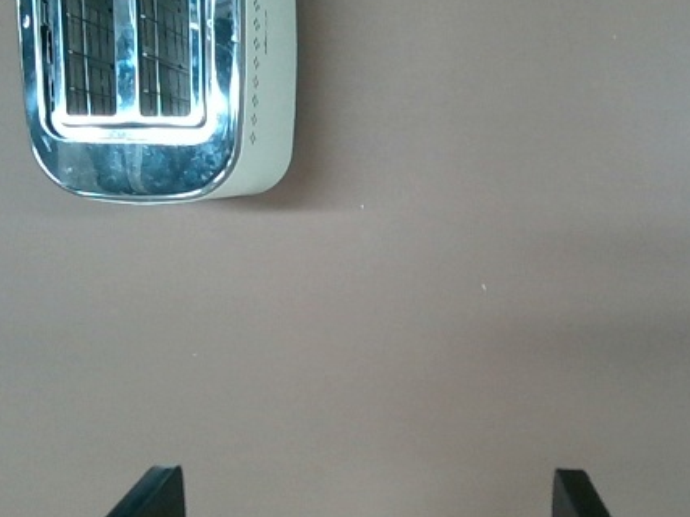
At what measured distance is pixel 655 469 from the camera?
0.591 m

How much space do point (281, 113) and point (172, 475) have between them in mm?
430

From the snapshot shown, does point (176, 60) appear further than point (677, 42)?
No

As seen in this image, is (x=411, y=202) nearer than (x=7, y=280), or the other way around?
(x=411, y=202)

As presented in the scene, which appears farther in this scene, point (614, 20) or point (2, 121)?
point (2, 121)

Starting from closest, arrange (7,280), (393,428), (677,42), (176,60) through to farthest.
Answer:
(176,60) → (677,42) → (393,428) → (7,280)

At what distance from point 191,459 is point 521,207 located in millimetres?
424

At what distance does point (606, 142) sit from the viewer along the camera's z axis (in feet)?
1.835

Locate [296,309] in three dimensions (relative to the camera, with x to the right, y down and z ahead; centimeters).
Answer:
(-4.6, 5.1, 62.6)

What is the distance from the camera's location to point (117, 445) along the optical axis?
67.6cm

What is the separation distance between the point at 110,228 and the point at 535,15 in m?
0.455

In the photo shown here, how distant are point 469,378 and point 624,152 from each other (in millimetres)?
261

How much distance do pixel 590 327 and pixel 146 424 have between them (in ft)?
1.515

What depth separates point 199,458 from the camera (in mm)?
664

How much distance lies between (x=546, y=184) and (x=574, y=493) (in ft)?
1.565

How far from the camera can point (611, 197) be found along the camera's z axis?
565 millimetres

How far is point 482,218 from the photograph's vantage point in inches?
23.08

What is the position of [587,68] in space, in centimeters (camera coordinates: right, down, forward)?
(22.1, -17.3, 55.4)

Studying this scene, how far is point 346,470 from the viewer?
64.1 cm

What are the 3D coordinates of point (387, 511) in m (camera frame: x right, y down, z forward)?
(0.044, 0.262, 0.640)

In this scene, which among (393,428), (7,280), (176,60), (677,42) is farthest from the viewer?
(7,280)

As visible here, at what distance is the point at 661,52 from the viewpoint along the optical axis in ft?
1.778

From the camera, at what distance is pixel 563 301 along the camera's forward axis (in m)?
0.584
